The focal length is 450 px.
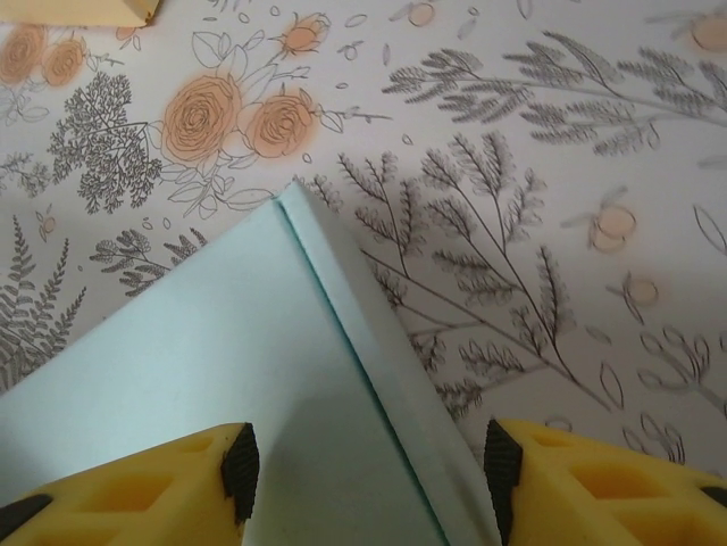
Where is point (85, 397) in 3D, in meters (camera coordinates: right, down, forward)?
(-0.076, 0.034, 0.119)

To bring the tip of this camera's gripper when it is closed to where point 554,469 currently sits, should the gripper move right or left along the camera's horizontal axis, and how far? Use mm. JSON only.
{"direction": "right", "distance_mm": 28}

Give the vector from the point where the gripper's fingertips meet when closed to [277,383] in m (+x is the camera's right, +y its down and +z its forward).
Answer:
(-0.021, -0.011, 0.006)

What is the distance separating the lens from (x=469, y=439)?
0.404 feet

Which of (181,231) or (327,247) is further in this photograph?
(181,231)

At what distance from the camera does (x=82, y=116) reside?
214 mm

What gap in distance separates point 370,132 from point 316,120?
0.077ft

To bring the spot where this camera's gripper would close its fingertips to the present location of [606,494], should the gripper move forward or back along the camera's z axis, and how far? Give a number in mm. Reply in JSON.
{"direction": "back", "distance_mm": 21}

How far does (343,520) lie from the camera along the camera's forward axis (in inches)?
3.50

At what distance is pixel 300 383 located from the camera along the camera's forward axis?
9.7cm

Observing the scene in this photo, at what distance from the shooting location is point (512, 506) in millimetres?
80

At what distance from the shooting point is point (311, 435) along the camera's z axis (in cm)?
9.4

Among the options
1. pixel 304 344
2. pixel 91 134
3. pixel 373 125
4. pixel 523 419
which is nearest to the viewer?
pixel 304 344

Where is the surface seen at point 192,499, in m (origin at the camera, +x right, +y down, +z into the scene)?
(-0.024, 0.032, 0.062)

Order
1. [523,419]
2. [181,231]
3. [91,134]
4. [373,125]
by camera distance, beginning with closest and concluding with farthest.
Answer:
[523,419]
[373,125]
[181,231]
[91,134]

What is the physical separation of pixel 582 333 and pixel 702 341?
0.03 meters

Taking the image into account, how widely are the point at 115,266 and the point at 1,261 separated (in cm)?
7.6

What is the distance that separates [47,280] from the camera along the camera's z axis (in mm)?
198

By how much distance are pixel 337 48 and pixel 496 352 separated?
12.5cm

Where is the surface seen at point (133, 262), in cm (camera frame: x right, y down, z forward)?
(-9.6, -0.4, 18.2)

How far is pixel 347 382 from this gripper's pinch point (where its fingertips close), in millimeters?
14

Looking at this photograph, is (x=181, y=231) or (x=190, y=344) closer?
(x=190, y=344)

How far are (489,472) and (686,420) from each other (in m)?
0.06

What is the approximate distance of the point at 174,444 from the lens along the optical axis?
0.257 feet

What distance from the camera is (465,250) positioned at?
0.14 m

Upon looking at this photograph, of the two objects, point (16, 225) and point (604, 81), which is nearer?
point (604, 81)

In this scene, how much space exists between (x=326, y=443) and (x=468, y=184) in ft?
0.29
